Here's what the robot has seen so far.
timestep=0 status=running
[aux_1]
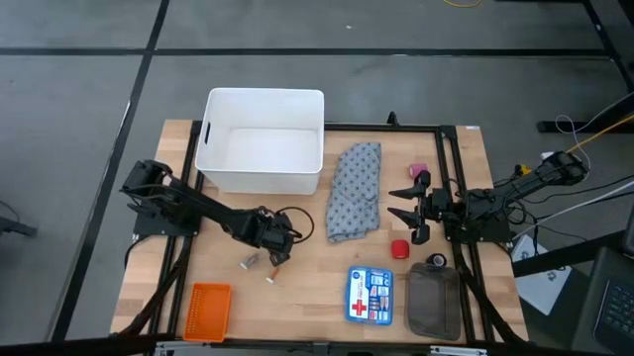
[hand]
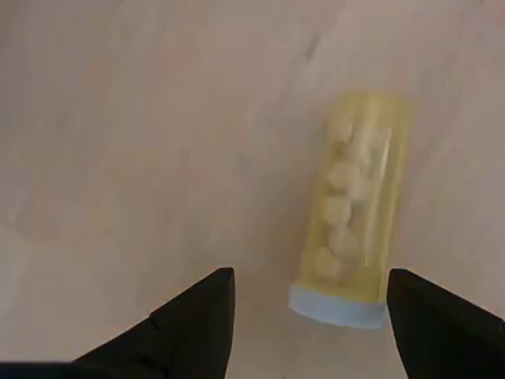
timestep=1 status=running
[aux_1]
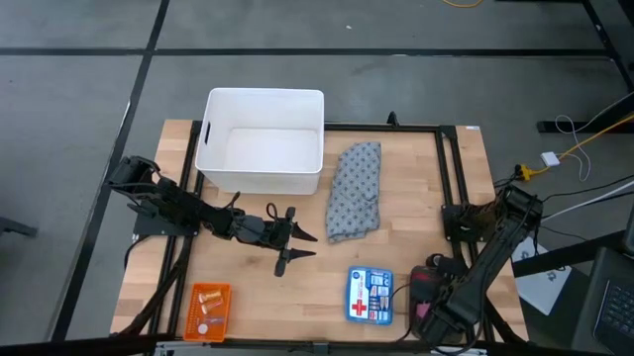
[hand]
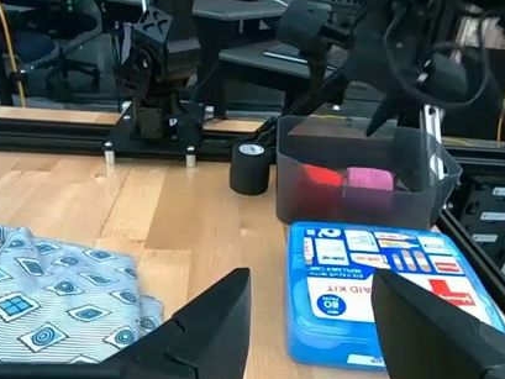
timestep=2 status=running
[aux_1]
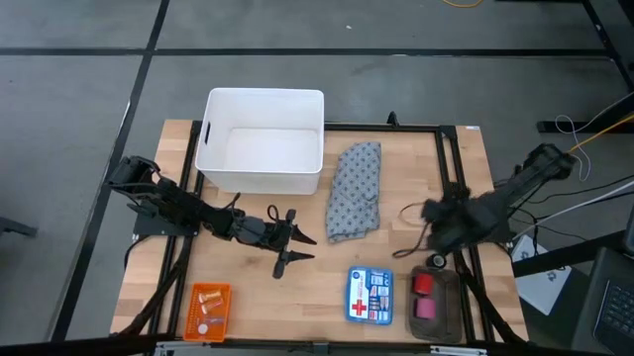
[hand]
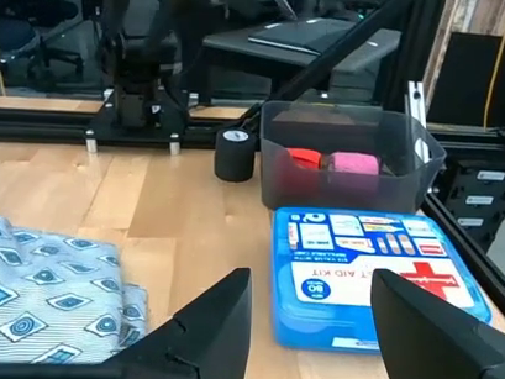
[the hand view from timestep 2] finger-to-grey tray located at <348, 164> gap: 35 cm
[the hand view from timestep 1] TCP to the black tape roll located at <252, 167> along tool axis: 37 cm
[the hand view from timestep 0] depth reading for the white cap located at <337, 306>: 11 cm
